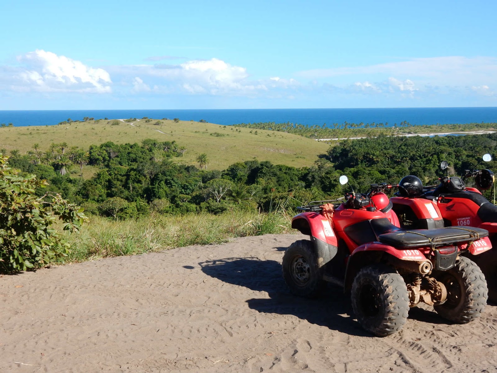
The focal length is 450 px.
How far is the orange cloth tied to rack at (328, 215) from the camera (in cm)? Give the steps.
Opposite edges: (331, 203), (331, 226)
True size ≈ 28.9 cm
Size in pixels = 226 − 203 = 23 px
Distance = focal length × true size / size in pixels = 450 × 28.9 / 23 = 565.4 cm
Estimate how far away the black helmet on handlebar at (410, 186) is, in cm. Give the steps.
Opposite edges: (397, 187), (423, 187)
True size ≈ 34.2 cm
Size in pixels = 423 − 397 = 26 px
Distance = focal length × true size / size in pixels = 450 × 34.2 / 26 = 591.9 cm
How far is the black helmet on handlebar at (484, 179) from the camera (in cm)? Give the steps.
Opposite edges: (484, 169), (484, 190)
True size ≈ 29.6 cm
Size in pixels = 190 − 169 = 21 px
Distance = focal length × true size / size in pixels = 450 × 29.6 / 21 = 634.3 cm
